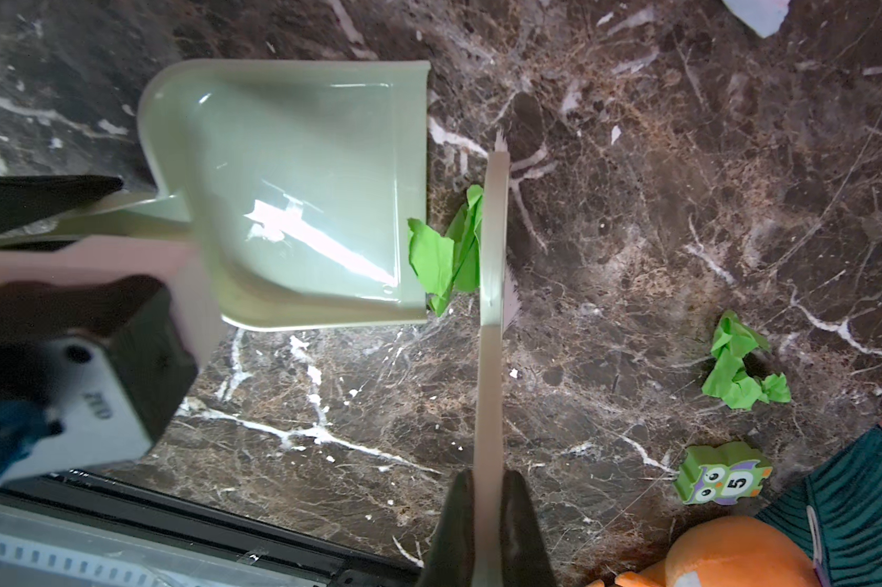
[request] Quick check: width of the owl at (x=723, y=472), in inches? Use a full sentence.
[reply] The span of the owl at (x=723, y=472) from edge to edge is 2.1 inches.
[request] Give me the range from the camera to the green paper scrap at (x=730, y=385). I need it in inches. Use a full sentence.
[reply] The estimated depth of the green paper scrap at (x=730, y=385) from the camera is 10.0 inches.
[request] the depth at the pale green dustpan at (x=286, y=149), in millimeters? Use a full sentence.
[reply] From where the picture was taken, the pale green dustpan at (x=286, y=149) is about 179 millimeters away.
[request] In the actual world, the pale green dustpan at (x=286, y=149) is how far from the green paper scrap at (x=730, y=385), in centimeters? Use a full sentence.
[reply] A straight line from the pale green dustpan at (x=286, y=149) to the green paper scrap at (x=730, y=385) would be 31.7 centimeters long.
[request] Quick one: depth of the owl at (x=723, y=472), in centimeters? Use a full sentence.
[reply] The owl at (x=723, y=472) lies at roughly 29.5 centimeters from the camera.
